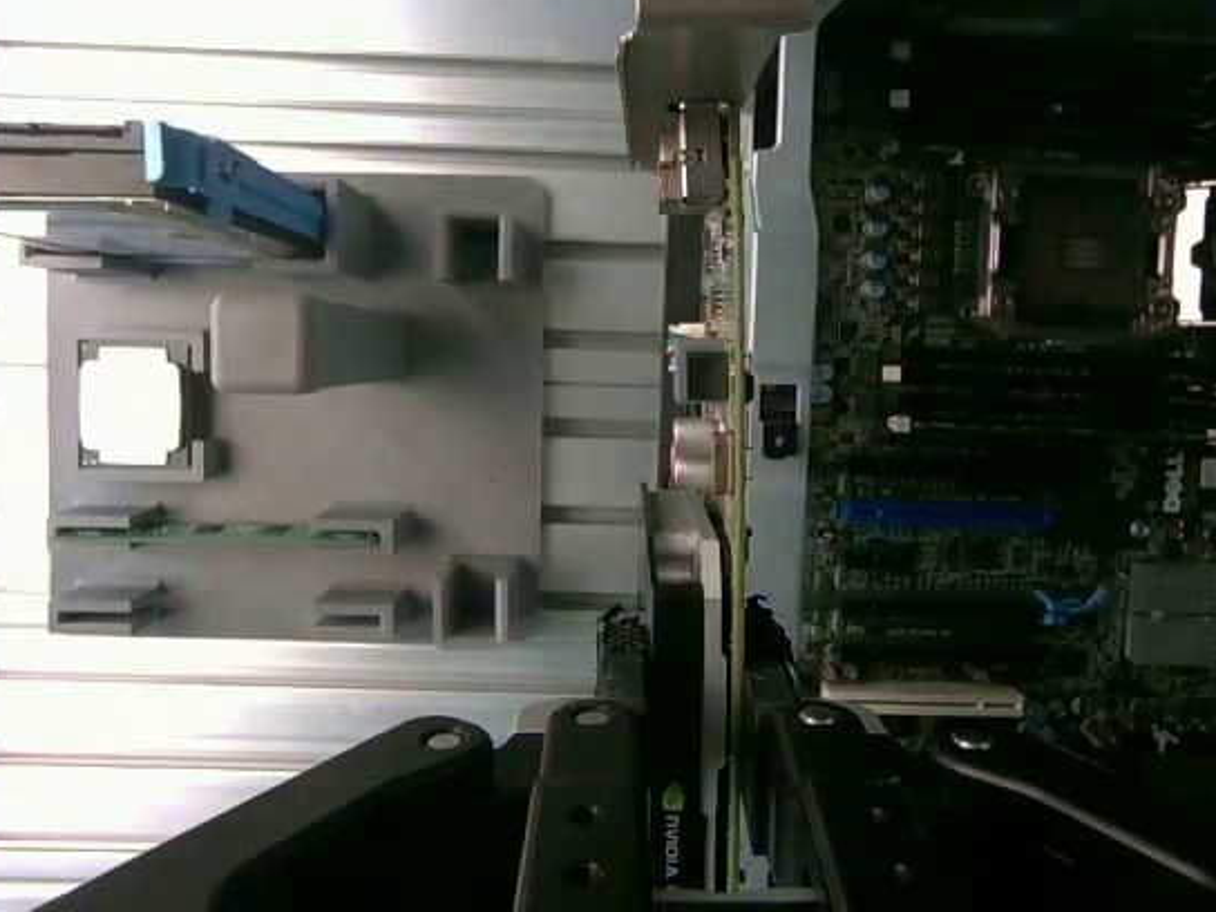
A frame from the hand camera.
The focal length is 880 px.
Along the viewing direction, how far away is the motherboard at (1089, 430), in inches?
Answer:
~15.0 in
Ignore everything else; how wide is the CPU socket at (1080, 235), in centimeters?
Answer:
~8.3 cm
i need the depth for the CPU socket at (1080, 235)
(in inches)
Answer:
~14.9 in
